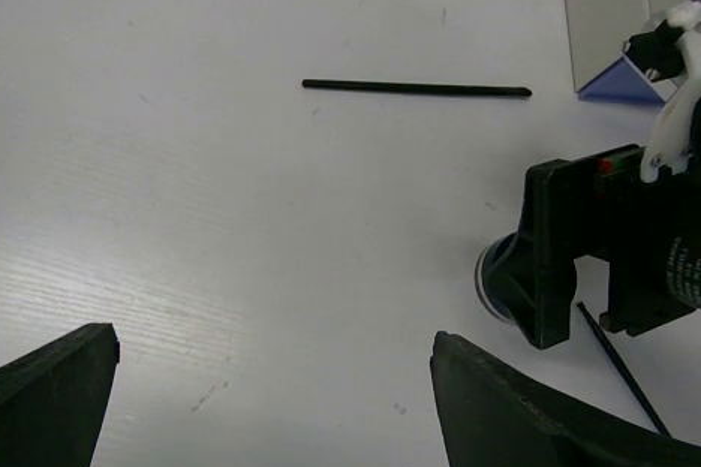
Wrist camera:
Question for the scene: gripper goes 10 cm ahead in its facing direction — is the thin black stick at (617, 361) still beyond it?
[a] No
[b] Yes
[b]
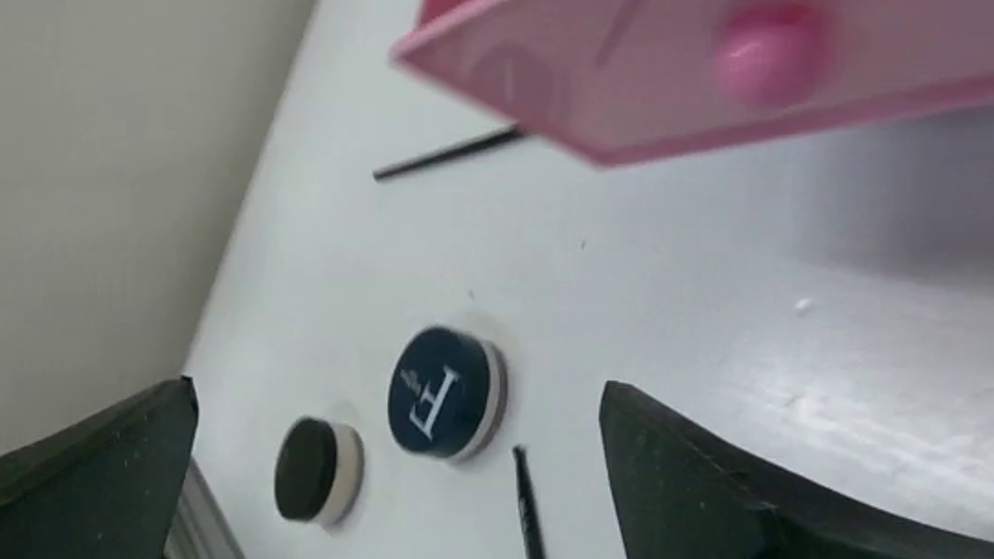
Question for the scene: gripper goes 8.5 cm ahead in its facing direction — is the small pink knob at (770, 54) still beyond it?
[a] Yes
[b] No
[b]
